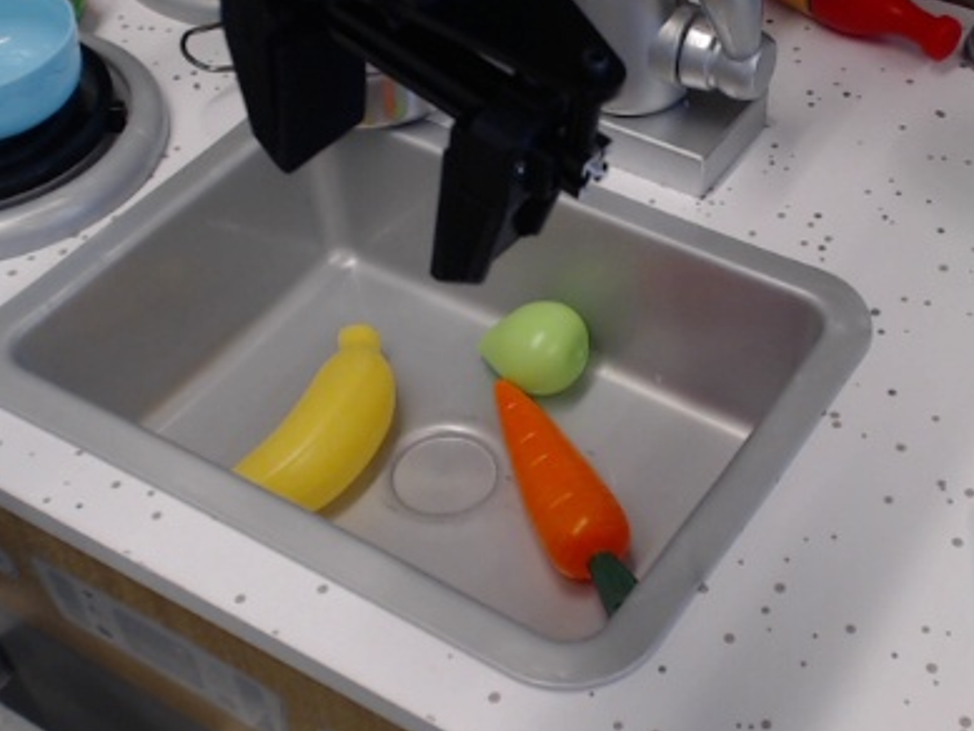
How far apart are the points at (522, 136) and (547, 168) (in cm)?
1.1
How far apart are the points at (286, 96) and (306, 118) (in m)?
0.012
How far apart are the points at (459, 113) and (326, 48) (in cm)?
6.2
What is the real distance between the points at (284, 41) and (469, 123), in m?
0.060
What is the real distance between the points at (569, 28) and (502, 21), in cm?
1.3
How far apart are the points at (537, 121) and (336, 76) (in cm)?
7.9
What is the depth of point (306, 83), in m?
0.341
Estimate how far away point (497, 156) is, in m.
0.291
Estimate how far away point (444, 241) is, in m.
0.320
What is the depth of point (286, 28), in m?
0.324
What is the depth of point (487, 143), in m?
0.291
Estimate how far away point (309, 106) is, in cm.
34.7
